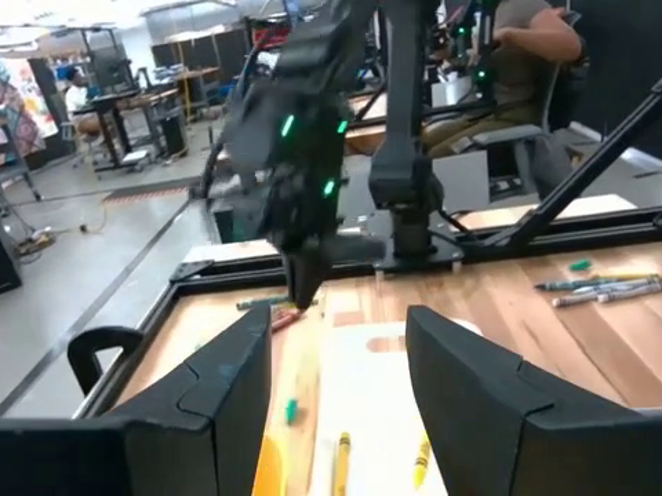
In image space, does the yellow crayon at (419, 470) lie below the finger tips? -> yes
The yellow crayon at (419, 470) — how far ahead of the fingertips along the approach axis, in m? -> 0.179 m
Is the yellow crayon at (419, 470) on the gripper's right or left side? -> right
